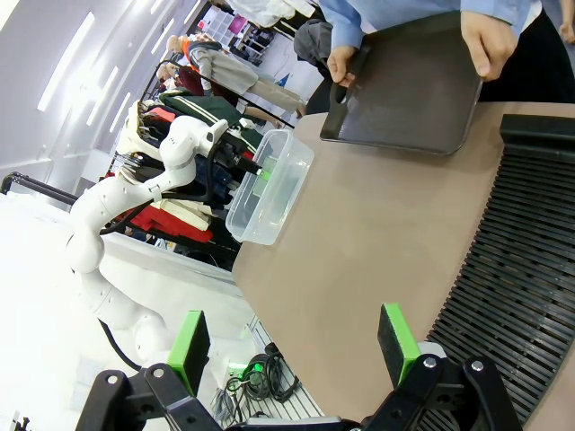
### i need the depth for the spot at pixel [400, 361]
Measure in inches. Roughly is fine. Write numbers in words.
Four inches.

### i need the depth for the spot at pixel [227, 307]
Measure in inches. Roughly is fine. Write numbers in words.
Sixty-two inches.

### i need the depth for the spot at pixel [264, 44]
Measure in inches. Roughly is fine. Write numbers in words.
One hundred eighty-seven inches.

